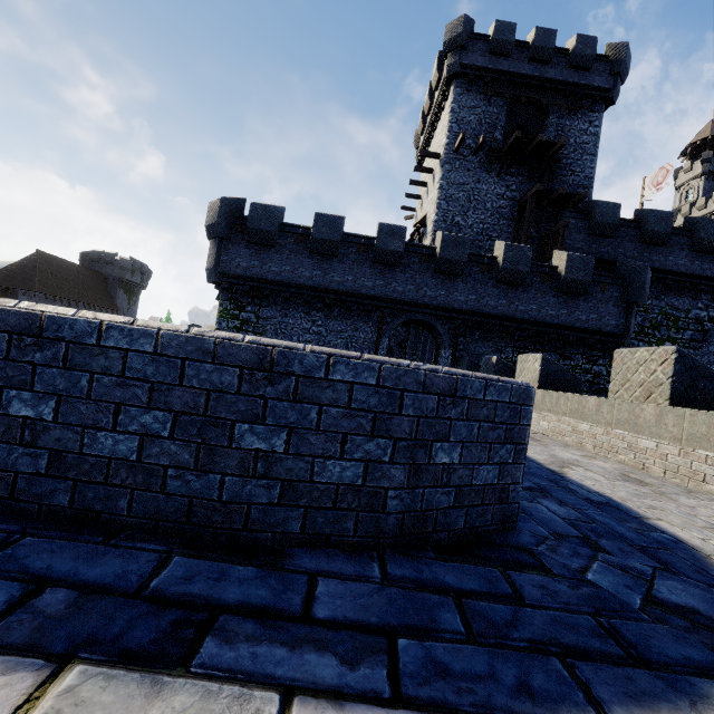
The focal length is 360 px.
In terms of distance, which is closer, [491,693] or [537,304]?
[491,693]

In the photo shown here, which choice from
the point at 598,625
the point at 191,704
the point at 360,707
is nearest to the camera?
the point at 191,704

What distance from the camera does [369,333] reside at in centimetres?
1752

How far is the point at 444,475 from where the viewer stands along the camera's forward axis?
6.81 feet

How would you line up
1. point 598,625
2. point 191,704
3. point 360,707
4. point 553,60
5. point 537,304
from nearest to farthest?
point 191,704
point 360,707
point 598,625
point 537,304
point 553,60

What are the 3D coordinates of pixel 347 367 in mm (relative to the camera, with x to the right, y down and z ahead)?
(-49, 55, 1854)

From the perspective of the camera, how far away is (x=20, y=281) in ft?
140

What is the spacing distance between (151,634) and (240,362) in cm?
106

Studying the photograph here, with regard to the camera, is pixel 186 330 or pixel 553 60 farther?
pixel 553 60

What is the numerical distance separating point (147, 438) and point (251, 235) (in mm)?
16530

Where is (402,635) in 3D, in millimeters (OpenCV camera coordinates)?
(164, 1010, 1296)

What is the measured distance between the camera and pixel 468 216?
73.6 ft

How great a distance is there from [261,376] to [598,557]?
237 centimetres

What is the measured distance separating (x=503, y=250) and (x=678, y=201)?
73039 millimetres

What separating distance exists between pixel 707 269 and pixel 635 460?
2225cm

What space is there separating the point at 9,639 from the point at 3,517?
892mm

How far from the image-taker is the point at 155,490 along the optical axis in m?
1.73

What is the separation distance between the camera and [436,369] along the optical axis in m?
2.04

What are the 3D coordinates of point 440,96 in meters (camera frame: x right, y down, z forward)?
(5.69, -17.83, 24.44)

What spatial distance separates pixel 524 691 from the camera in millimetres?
1146

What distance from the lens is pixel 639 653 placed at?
141 centimetres

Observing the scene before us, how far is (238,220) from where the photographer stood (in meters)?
17.0

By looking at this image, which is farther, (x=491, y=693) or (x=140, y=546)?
(x=140, y=546)
